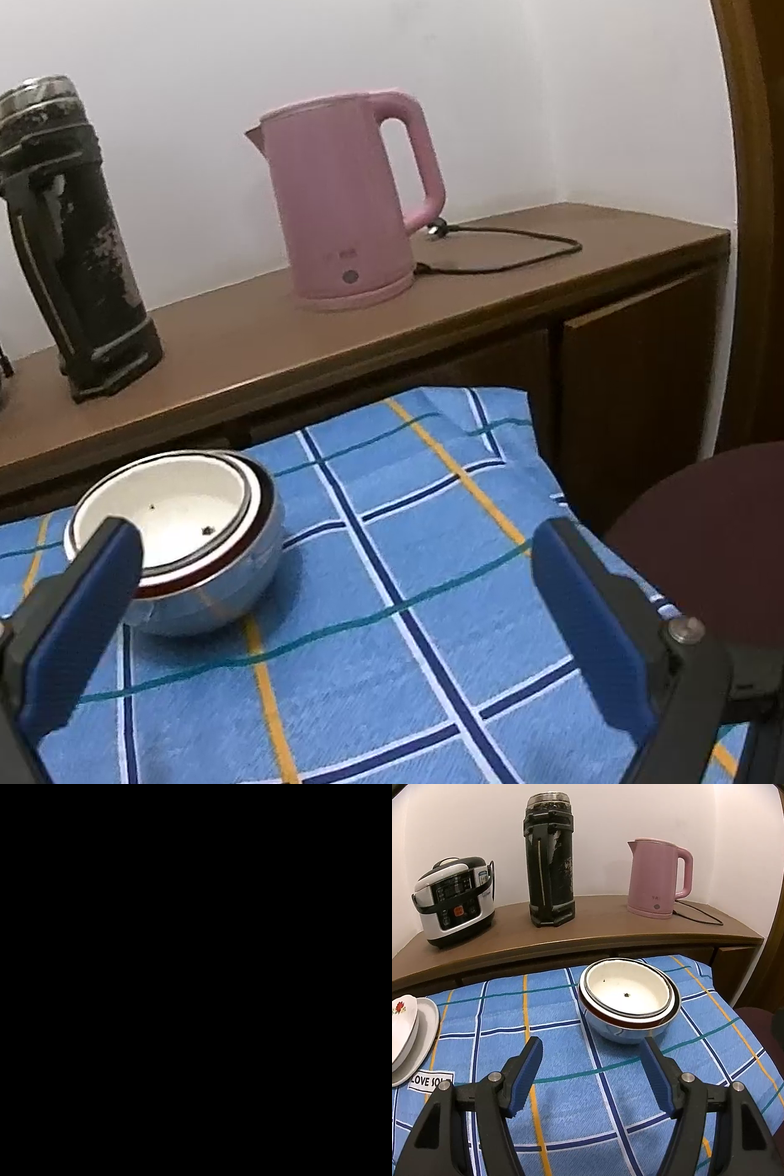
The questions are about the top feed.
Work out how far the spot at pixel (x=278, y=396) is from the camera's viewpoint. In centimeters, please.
Around 44.6 cm.

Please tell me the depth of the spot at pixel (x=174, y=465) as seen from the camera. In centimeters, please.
It's roughly 30.4 cm from the lens.

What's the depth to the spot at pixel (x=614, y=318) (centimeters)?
The spot at pixel (x=614, y=318) sits about 55.5 cm away.

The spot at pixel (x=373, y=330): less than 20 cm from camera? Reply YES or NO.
NO

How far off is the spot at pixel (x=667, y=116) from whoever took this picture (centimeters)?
63.6 cm or so.

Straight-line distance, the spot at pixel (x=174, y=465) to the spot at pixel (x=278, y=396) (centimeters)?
Best guess: 15.3 cm.

